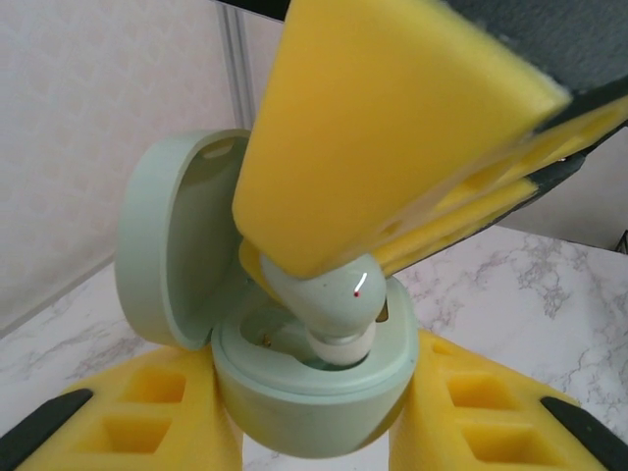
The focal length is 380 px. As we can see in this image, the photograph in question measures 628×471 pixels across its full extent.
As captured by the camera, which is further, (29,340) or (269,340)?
(29,340)

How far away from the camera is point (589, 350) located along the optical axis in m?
0.429

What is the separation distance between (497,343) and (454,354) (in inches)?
16.74

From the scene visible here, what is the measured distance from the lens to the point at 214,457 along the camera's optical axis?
60mm

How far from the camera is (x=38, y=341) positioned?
0.471 m

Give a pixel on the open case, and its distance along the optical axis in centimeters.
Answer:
(314,402), 5.6 centimeters

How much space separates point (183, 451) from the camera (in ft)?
0.158

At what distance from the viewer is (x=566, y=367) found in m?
0.412

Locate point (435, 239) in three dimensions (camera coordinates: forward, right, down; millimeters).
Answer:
(69, 22, 1)

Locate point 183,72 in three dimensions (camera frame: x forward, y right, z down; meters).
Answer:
(0.669, -0.227, -0.286)

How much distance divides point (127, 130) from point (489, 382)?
0.654m

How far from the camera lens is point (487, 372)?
0.067m

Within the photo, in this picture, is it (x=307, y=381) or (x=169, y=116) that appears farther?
(x=169, y=116)

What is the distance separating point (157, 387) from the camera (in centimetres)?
6.7

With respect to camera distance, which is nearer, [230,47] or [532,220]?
[532,220]

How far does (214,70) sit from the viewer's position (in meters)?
0.736

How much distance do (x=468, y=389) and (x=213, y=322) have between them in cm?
4.9

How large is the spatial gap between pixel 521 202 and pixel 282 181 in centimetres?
6.3
